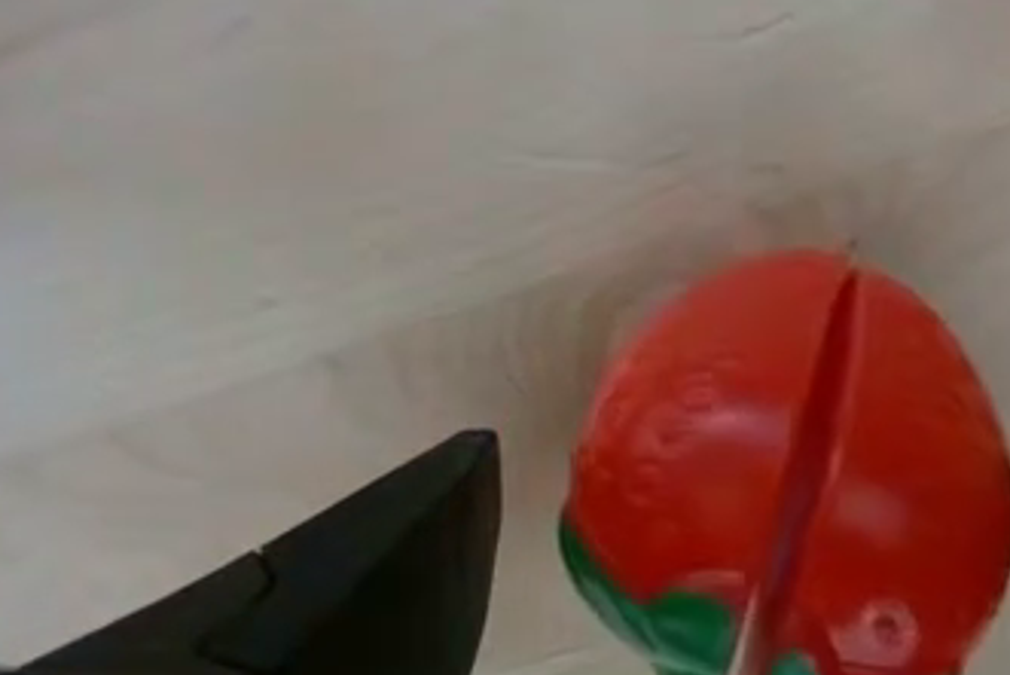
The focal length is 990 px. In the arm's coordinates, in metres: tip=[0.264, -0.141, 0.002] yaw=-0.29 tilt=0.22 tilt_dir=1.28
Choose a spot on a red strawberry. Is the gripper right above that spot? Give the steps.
Red strawberry: at (794, 499)
Going straight down, the gripper lands at: (744, 469)
Error right in the image ≈ 0.003 m
Error up in the image ≈ 0.004 m
Image right, in the arm's axes = (cos(yaw), sin(yaw)) = (cos(-0.29), sin(-0.29)) = (0.958, -0.286)
Image up, in the arm's axes = (-sin(yaw), cos(yaw)) = (0.286, 0.958)
Move = error right × image right + error up × image up = 0.003 × (0.958, -0.286) + 0.004 × (0.286, 0.958) = (0.004, 0.003) m
Goal = tip + move = (0.264, -0.141) + (0.004, 0.003) = (0.268, -0.138) m
Distance to move = √(0.004² + 0.003²) = 0.005 m
Lined up (within 0.02 m)? 0.005 < 0.02, so yes
